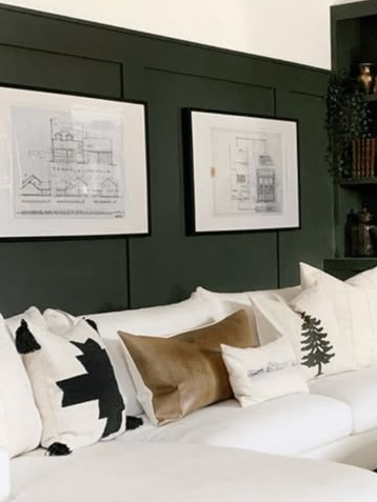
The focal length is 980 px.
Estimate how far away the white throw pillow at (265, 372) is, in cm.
370.1
